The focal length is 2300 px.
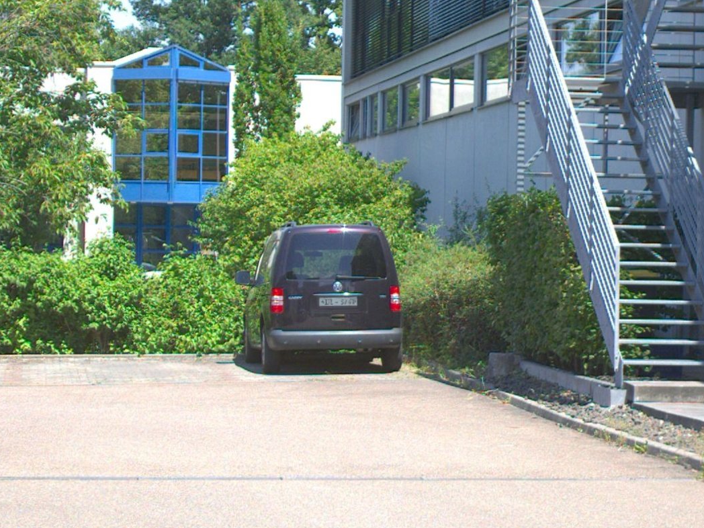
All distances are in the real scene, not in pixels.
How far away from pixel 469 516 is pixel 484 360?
44.7 feet

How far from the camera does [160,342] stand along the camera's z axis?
32.2 metres

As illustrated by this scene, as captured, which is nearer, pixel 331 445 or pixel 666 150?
pixel 331 445

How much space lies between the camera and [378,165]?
151 ft

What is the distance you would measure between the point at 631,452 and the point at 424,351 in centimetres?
1271

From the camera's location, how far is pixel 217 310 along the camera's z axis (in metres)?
32.4

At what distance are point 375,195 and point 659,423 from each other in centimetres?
1992

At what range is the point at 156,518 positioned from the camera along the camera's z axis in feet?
44.7

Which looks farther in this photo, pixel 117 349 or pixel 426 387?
pixel 117 349

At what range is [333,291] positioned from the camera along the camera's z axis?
28.1 meters

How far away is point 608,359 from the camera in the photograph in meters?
23.3

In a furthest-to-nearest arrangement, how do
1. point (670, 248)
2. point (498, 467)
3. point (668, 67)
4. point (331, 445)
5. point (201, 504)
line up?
point (670, 248) → point (668, 67) → point (331, 445) → point (498, 467) → point (201, 504)

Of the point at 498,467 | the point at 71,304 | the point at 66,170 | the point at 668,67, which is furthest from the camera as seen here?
the point at 66,170

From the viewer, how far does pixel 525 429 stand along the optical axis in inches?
830

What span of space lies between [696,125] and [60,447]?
26.2 feet

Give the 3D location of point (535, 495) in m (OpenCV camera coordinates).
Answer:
(1.22, 1.53, 15.27)

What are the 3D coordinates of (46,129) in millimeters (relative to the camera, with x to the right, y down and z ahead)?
(-4615, -2026, 34885)

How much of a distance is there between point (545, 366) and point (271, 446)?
23.2 ft

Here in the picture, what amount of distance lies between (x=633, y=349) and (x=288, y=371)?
7.95m

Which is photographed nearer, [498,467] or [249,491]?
[249,491]

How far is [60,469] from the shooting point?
16767 mm

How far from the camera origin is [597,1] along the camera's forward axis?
33.0 meters

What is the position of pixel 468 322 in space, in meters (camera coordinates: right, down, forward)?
(1.44, 0.72, 28.31)
